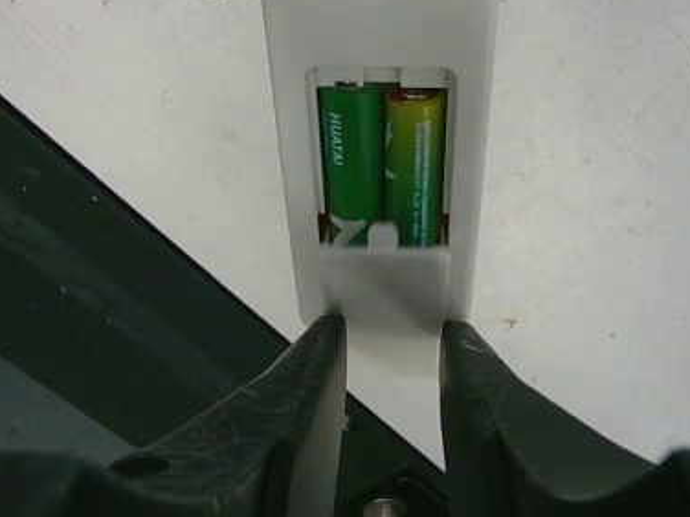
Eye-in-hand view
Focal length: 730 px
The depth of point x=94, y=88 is 13.6 in.
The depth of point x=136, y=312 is 16.6 in.
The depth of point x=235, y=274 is 15.9 in.
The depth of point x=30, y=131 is 14.2 in.
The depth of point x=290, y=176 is 5.2 in.
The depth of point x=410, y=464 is 19.2 in.
